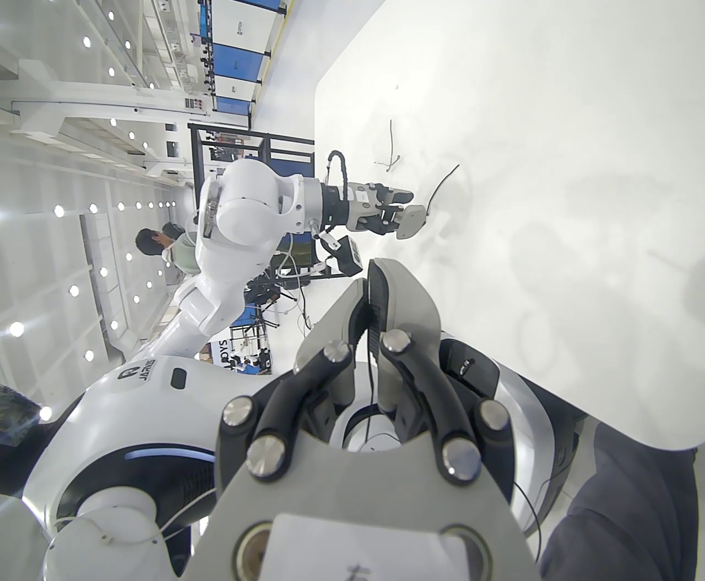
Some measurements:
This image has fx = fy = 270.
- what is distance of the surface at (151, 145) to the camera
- About 517.2 centimeters
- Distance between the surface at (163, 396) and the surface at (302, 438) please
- About 48.2 centimeters
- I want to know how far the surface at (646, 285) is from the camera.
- About 20.6 centimeters
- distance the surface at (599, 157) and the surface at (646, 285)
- About 11.9 centimeters
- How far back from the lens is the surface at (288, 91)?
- About 331.1 centimeters
